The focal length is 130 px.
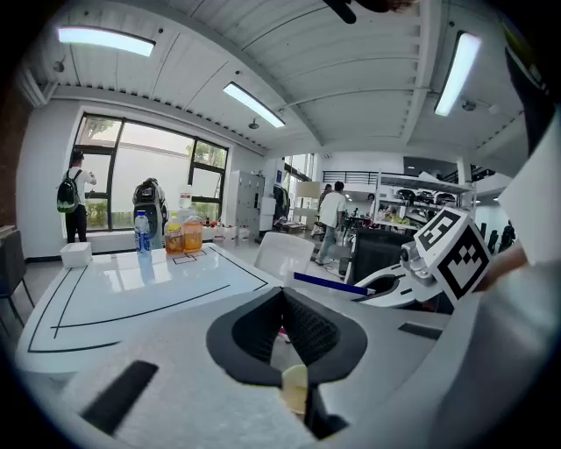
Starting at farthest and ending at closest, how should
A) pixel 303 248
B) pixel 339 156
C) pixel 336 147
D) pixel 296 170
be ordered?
pixel 296 170
pixel 339 156
pixel 336 147
pixel 303 248

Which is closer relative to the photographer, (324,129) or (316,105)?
(316,105)

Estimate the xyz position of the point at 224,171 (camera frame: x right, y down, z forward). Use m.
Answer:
(-1.533, -1.398, 3.409)

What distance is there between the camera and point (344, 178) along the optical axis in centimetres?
427.9

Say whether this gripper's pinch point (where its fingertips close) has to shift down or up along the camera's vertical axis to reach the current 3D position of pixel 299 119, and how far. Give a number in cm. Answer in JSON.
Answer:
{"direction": "up", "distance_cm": 188.7}

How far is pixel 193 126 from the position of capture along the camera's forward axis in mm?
2239

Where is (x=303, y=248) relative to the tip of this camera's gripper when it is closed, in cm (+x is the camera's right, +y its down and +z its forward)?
(14.9, 12.6, 75.3)

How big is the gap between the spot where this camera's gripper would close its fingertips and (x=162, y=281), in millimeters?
483

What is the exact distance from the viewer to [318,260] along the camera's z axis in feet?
8.59

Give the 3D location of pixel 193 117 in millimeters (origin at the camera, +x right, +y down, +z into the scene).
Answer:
(-1835, -2199, 2080)

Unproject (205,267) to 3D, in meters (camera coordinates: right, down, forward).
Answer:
(-0.313, 0.191, 0.500)

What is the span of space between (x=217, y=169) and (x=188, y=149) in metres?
0.91

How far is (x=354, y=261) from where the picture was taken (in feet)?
3.60

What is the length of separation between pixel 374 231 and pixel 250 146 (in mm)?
3764

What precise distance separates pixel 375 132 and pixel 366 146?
38.1 centimetres

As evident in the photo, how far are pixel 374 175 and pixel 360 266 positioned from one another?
13.407 ft

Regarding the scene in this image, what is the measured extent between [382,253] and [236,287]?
111.3cm

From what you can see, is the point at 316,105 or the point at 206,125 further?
the point at 206,125

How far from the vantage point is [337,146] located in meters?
2.83

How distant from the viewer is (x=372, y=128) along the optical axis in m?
2.06

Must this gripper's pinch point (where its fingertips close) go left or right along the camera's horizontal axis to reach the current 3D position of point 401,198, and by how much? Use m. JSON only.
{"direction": "right", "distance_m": 2.161}

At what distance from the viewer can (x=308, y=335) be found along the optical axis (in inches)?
2.86

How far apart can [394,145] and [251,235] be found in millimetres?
4157

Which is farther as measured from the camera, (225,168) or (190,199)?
(225,168)

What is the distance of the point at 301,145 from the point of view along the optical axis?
3304 millimetres

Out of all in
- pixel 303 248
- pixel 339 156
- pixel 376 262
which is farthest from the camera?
pixel 339 156

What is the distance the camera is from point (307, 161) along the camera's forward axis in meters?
4.70
